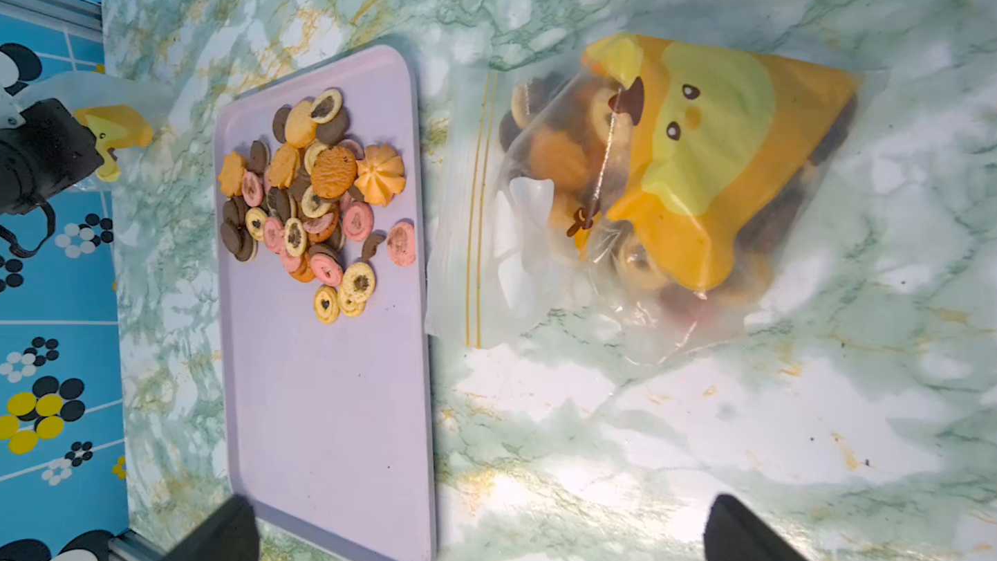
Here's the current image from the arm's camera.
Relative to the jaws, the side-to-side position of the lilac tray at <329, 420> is 121 mm left.
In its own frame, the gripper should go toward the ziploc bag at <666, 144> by 79 mm right and 42 mm up.
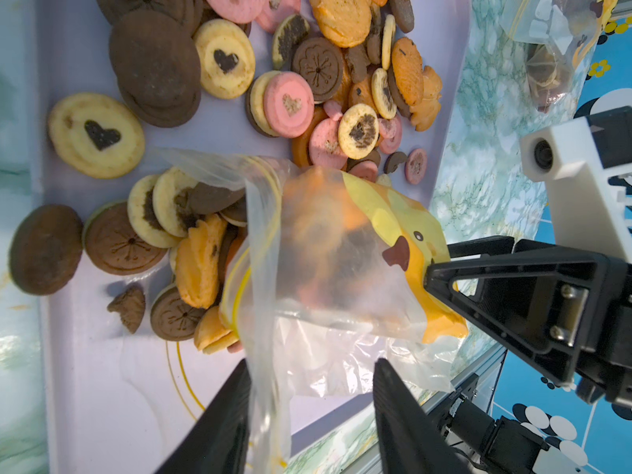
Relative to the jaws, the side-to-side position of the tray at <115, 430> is 107 mm left.
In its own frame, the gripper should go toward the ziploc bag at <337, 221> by 15 mm right and 27 mm up.
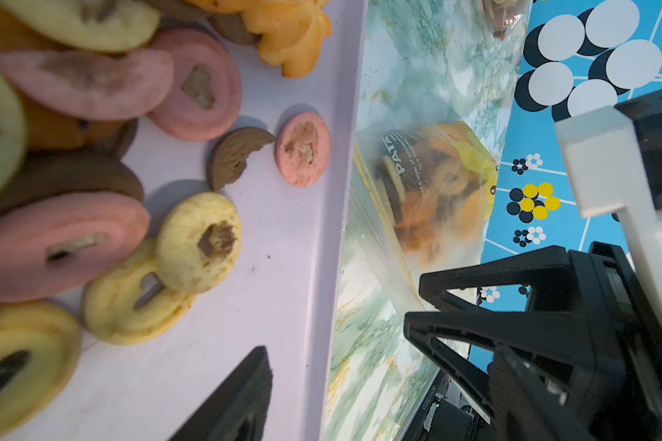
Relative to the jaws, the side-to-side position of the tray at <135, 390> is 80 mm left.
